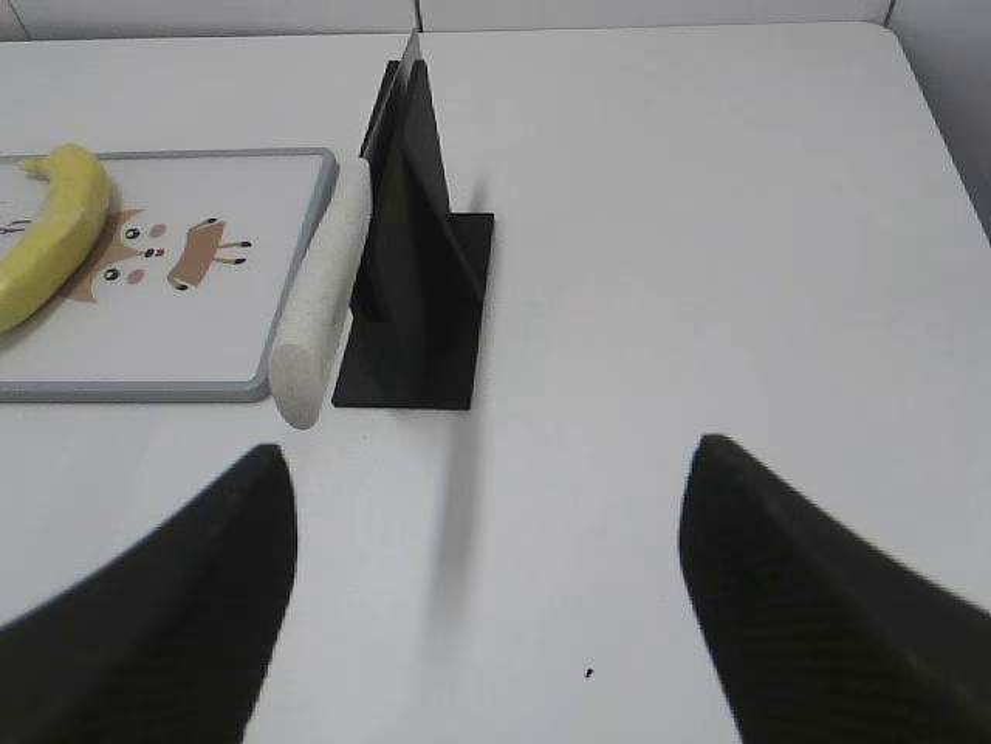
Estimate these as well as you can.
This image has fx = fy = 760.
does the gripper need to shift right to line up with the handle
a) Yes
b) No
=> b
Would moving the gripper 70 mm in its pointing direction leave it still before the handle?
a) Yes
b) No
=> a
